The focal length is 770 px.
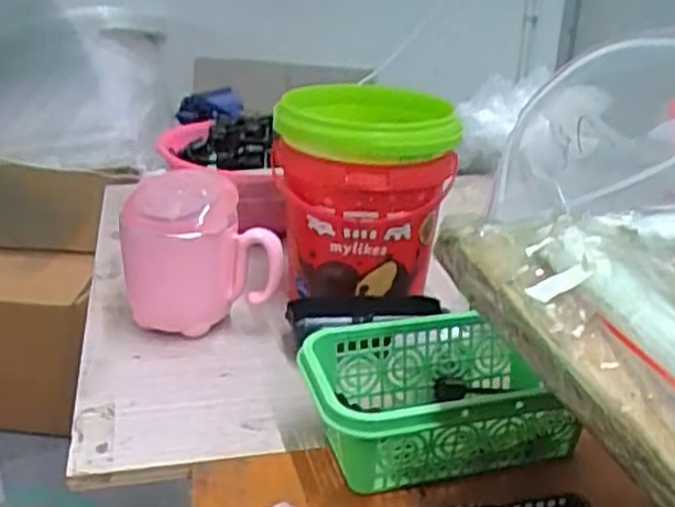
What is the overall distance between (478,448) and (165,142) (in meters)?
0.442

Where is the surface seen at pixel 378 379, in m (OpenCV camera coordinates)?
(0.024, 0.075, 0.459)

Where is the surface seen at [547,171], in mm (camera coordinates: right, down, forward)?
(157, -61, 570)

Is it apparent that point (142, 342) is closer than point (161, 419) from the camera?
No

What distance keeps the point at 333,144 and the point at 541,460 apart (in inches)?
9.29

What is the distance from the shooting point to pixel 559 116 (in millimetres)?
545

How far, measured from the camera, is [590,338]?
10.88 inches

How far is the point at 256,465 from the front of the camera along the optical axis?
423 millimetres

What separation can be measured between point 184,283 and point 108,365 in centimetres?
7.3

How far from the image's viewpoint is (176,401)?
1.554 ft

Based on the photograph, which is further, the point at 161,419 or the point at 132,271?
the point at 132,271

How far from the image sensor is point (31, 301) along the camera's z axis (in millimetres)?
1480

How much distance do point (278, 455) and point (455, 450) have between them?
0.100 meters

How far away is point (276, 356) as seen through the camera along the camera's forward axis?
52.1 cm

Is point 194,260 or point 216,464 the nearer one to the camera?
point 216,464

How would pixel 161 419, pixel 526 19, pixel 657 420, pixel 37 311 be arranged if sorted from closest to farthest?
pixel 657 420 → pixel 161 419 → pixel 37 311 → pixel 526 19

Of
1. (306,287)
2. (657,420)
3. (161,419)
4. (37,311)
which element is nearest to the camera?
(657,420)

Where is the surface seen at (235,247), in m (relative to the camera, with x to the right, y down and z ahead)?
(-0.069, -0.004, 0.525)

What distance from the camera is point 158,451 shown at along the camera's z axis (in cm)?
42.5

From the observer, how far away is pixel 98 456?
0.425 metres

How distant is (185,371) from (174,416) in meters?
0.049

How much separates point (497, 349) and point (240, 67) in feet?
3.879

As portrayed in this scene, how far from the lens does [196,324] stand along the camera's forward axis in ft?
1.775
